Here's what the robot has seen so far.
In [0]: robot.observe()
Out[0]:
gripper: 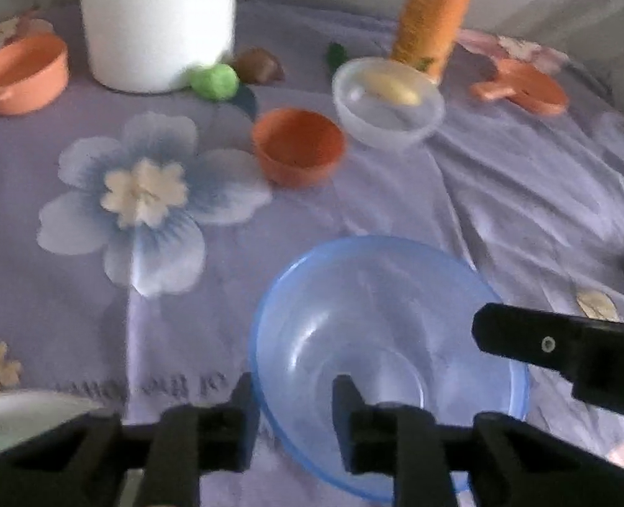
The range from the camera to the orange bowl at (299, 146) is three hundred forty-one millimetres.
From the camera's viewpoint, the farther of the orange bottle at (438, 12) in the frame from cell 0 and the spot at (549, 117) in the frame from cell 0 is the spot at (549, 117) in the frame from cell 0.
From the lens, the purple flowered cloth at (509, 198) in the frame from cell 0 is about three hundred sixty-four millimetres away.
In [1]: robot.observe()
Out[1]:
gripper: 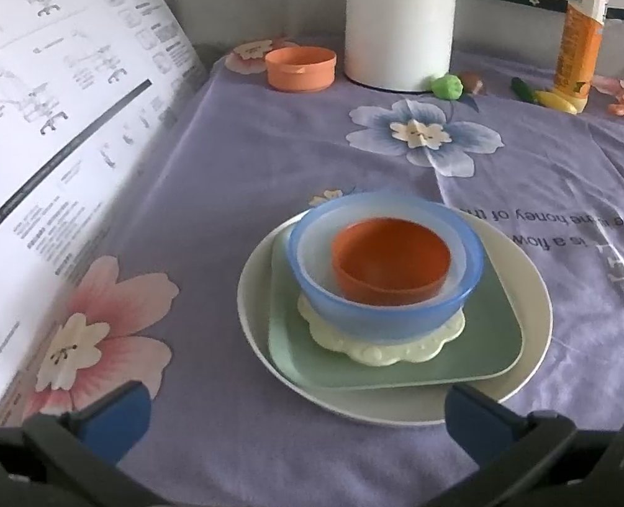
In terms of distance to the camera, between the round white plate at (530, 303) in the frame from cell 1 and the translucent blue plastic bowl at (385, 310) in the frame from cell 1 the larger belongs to the round white plate.
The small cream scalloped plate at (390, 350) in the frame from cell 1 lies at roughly two hundred thirty-three millimetres from the camera.
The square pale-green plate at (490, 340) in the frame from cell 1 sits two hundred thirty-nine millimetres from the camera.
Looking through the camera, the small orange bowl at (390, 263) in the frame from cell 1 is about two hundred sixty-three millimetres away.
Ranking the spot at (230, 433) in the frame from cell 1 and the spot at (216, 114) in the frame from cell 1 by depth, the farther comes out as the spot at (216, 114) in the frame from cell 1.
